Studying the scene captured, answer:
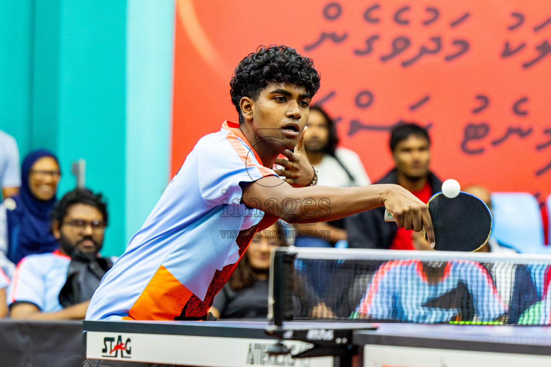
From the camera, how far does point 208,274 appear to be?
453 cm

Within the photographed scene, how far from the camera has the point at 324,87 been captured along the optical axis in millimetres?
12750

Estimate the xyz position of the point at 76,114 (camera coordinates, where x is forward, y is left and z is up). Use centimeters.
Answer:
(1286, 203, 70)

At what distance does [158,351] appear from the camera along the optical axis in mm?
3742

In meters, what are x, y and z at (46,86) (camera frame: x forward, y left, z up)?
(13.12, 2.38, 1.01)

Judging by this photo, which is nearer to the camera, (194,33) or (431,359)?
(431,359)

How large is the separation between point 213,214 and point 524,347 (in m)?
1.60

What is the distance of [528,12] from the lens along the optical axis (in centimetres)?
1256

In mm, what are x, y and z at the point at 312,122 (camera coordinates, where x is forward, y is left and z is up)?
(10812, -321, 527)

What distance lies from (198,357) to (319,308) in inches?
18.4

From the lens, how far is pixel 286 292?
368 cm

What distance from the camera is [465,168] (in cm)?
1245

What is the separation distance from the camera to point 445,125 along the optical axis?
41.3 ft

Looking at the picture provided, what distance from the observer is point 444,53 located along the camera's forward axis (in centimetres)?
1269

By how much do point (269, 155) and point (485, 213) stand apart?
97cm

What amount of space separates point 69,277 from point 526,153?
17.8ft

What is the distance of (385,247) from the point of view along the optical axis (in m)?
9.63

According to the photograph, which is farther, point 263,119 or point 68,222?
point 68,222

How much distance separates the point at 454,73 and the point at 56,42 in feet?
13.3

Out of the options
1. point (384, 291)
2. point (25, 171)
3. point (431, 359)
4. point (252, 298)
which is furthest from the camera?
point (25, 171)

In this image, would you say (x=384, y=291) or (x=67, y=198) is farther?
(x=67, y=198)

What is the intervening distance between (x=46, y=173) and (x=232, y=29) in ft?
8.41

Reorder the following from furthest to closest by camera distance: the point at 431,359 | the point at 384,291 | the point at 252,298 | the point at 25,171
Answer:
the point at 25,171
the point at 252,298
the point at 384,291
the point at 431,359
